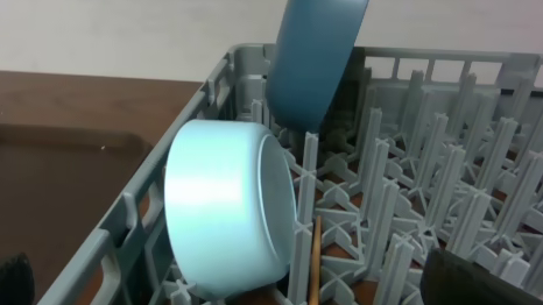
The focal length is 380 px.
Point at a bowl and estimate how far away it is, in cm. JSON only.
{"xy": [227, 205], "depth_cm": 20.1}
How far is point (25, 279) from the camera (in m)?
0.085
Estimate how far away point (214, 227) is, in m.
0.203
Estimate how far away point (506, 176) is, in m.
0.369
